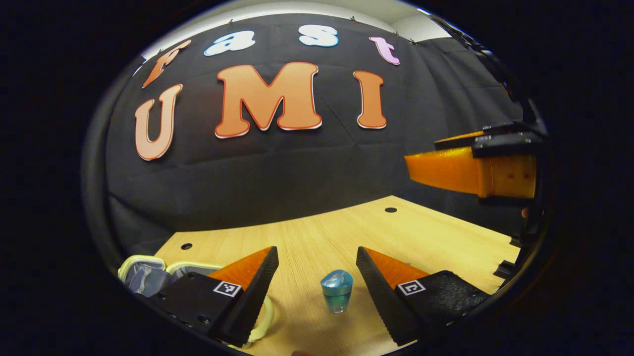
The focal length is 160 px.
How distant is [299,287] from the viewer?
0.276m

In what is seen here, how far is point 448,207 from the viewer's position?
0.510 metres

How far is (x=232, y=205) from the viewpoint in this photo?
541 millimetres

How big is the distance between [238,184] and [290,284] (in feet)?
1.346

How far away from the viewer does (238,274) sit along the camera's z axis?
0.084m

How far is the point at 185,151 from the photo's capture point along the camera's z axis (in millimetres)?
412

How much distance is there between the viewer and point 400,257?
323mm

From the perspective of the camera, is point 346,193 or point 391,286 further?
point 346,193

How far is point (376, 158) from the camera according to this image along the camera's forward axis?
2.145ft

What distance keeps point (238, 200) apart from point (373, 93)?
2.388 feet

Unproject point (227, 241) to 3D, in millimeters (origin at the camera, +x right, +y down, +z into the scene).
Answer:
(-325, 251, 473)

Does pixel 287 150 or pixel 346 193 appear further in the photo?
pixel 346 193

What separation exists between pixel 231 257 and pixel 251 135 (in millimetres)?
453

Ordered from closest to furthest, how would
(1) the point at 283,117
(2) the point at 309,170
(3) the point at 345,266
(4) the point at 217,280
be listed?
(4) the point at 217,280 → (3) the point at 345,266 → (1) the point at 283,117 → (2) the point at 309,170

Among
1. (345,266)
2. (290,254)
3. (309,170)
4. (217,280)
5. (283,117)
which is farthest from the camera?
(309,170)

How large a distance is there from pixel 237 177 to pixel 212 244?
304 millimetres

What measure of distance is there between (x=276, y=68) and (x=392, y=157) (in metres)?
0.651

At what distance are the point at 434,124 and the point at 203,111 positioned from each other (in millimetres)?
1040

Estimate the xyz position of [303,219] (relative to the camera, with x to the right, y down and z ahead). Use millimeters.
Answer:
(-53, 176, 624)

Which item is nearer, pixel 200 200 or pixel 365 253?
pixel 365 253

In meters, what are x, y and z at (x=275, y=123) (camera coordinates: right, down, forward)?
(-0.139, -0.219, 0.485)

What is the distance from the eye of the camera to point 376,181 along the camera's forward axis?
0.697 metres

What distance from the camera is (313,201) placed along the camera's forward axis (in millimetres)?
638
